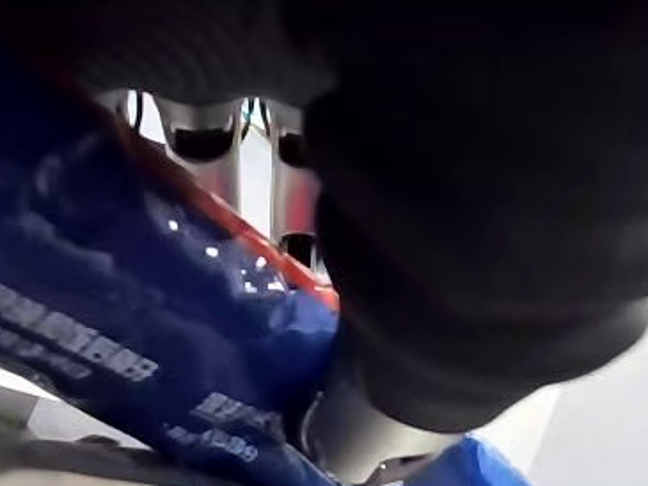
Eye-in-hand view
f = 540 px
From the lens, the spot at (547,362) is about 7 centimeters away.
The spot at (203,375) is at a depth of 9 centimeters.
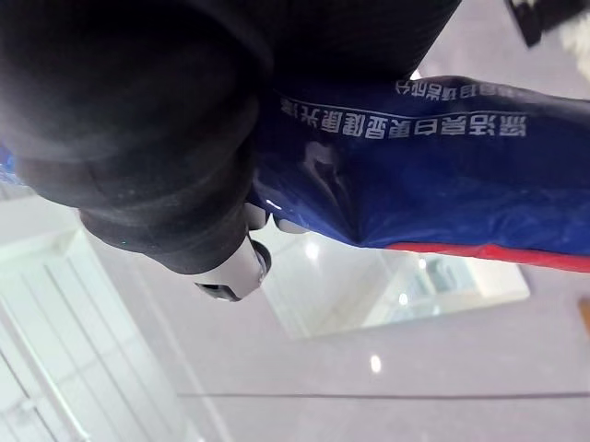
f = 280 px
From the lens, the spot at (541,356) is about 52 centimeters away.
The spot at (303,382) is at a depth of 99 centimeters.
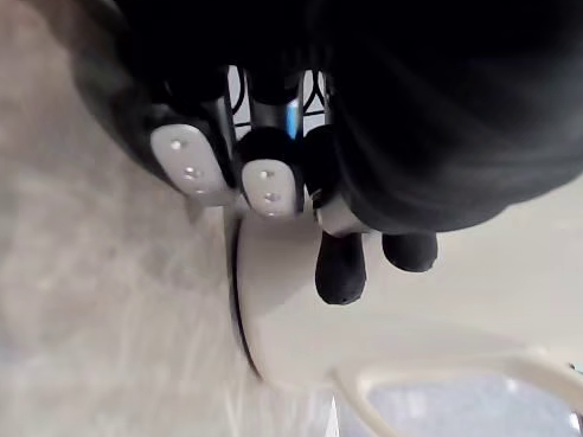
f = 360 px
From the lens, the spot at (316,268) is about 12 centimeters away.
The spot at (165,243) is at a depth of 11 centimeters.
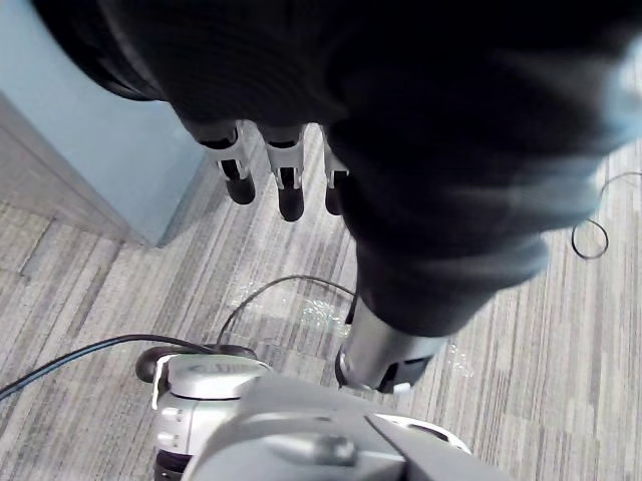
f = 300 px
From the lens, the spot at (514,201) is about 7 centimeters away.
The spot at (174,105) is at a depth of 8 centimeters.
